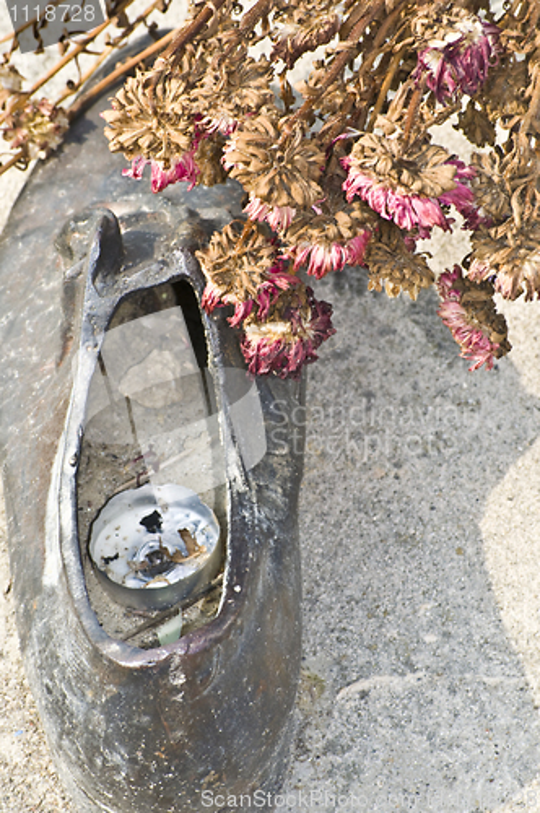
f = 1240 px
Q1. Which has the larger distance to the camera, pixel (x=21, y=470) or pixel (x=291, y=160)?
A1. Pixel (x=21, y=470).

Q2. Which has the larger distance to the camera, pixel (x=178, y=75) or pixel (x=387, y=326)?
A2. Pixel (x=387, y=326).

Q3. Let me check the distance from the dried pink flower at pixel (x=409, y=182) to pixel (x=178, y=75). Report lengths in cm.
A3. Approx. 7.8 centimetres.

